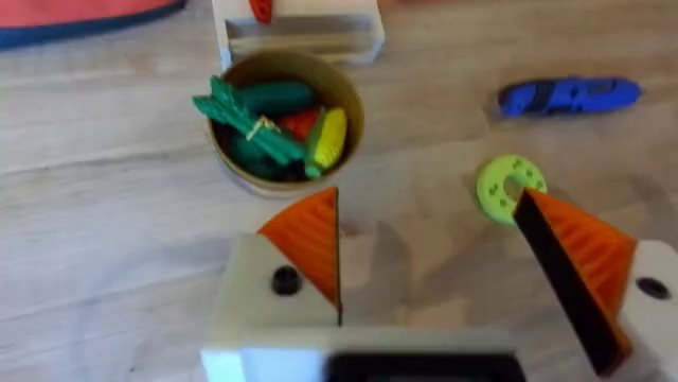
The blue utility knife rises 45 mm from the table.
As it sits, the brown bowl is 100 mm tall.
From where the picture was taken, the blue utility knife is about 494 mm away.
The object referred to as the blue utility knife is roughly 197 mm long.
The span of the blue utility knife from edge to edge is 45 mm.
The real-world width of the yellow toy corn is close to 32 mm.
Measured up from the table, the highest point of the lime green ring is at 21 mm.
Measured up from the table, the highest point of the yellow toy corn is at 103 mm.
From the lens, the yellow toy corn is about 350 mm away.
